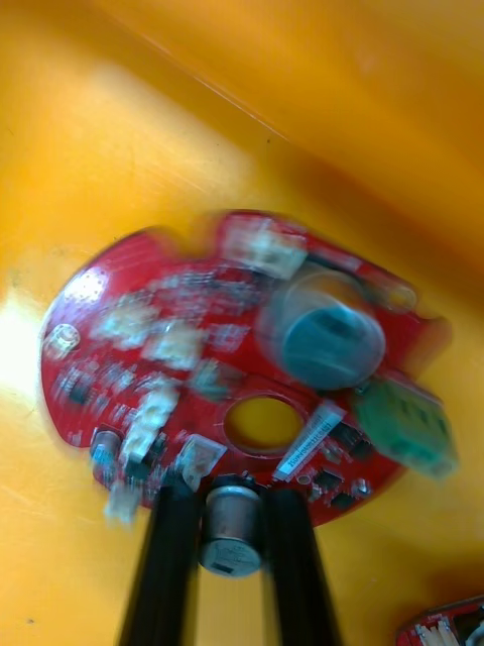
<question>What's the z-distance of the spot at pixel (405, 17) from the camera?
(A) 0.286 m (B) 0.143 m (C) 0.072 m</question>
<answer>C</answer>
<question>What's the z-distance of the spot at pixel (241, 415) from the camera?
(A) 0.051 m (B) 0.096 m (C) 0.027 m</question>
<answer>B</answer>
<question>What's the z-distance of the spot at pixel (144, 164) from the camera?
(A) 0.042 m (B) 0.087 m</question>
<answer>B</answer>
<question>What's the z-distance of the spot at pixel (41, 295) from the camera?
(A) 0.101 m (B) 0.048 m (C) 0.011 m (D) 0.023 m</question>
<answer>A</answer>
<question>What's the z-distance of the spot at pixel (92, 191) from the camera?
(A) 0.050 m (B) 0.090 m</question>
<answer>B</answer>
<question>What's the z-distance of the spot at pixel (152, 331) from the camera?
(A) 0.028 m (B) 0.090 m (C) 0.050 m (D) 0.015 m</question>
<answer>B</answer>
